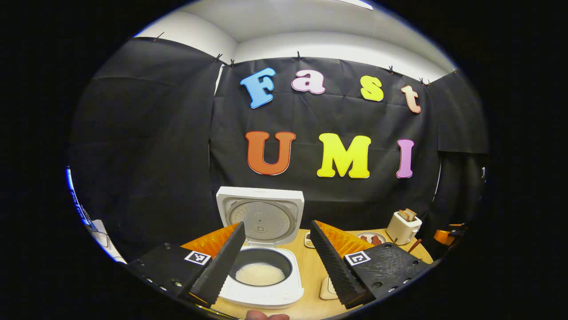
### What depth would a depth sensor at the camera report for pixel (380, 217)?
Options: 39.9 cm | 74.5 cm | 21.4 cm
74.5 cm

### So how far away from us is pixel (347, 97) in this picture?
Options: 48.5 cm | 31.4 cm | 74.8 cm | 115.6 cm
74.8 cm

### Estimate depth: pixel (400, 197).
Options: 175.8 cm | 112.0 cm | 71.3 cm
71.3 cm

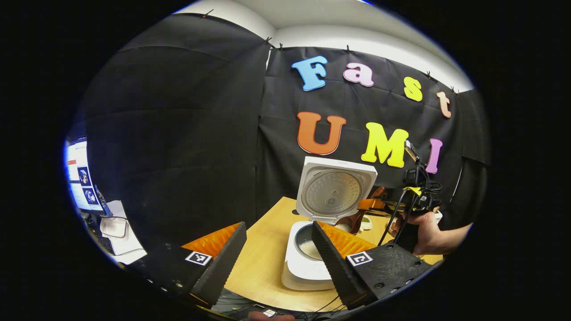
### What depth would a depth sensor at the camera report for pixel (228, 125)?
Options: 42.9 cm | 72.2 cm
72.2 cm

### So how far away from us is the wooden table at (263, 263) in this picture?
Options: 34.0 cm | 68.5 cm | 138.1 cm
34.0 cm

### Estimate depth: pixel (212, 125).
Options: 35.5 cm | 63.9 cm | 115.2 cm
63.9 cm

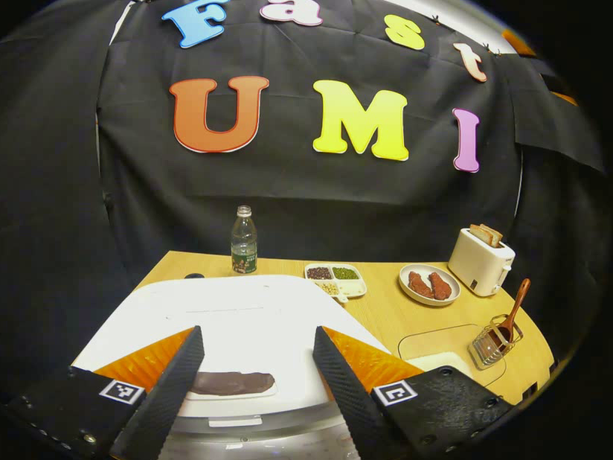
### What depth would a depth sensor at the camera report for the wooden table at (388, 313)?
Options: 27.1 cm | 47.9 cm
47.9 cm

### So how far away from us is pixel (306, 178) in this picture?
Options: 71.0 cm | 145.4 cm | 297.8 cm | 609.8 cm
71.0 cm

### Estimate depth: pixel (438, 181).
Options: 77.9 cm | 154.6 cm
77.9 cm

